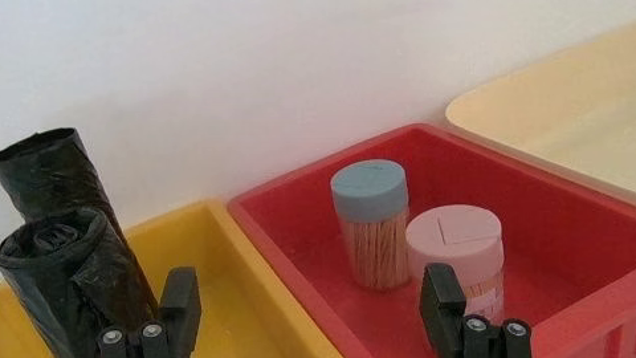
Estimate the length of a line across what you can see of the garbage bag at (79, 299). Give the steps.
Real size ≈ 4.2 cm
Edge pixels: (36, 327), (136, 265)
Size in the image = √((136 − 36)² + (327 − 265)²) = 118 px
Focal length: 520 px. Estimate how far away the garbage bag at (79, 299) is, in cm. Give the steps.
Distance = focal length × real size ÷ size in the image = 520 × 4.2 ÷ 118 = 18.5 cm
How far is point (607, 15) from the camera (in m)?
0.489
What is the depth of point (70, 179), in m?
0.284
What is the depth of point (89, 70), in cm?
33.1
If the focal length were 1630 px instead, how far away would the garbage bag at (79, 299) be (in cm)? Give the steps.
Distance = focal length × real size ÷ size in the image = 1630 × 4.2 ÷ 118 = 58.0 cm
